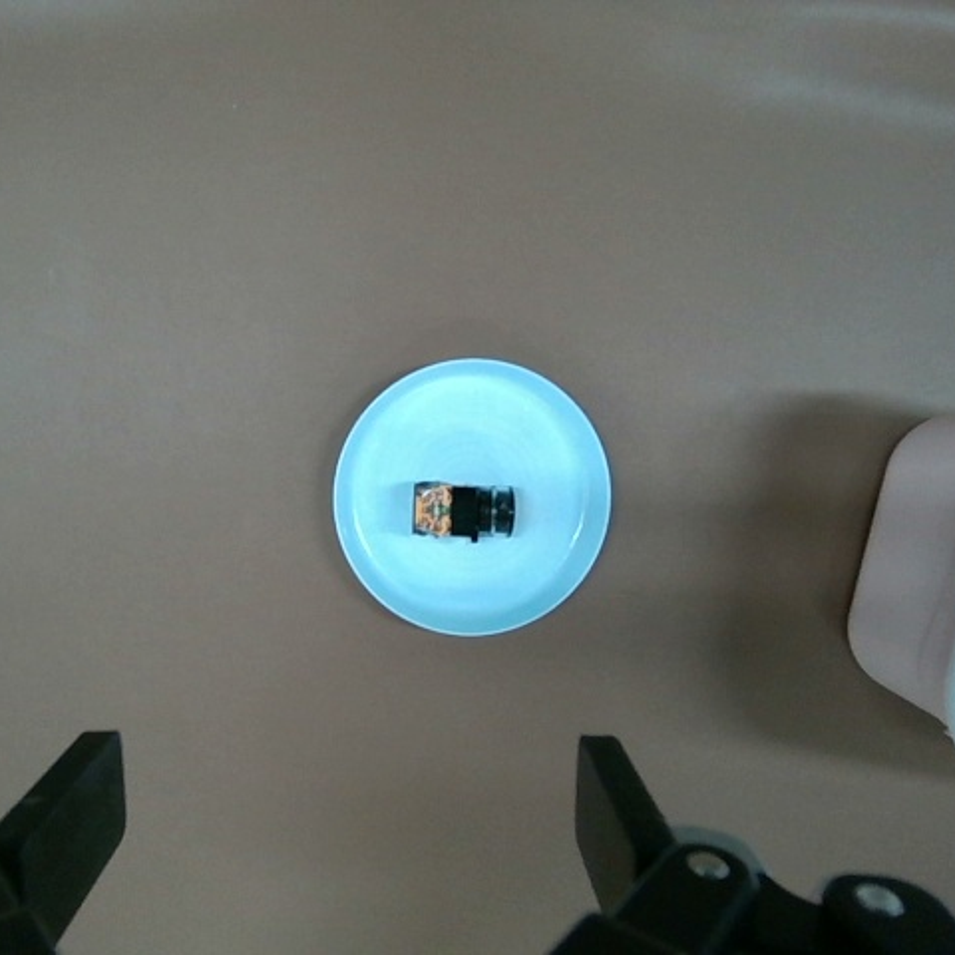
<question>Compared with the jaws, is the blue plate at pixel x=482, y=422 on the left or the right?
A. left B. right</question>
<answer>B. right</answer>
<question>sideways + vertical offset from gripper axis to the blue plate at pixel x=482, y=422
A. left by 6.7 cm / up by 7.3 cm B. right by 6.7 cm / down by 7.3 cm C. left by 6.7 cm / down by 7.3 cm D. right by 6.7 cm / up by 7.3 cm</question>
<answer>D. right by 6.7 cm / up by 7.3 cm</answer>
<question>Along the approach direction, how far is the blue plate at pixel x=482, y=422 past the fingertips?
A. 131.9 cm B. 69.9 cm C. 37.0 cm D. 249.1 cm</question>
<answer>C. 37.0 cm</answer>
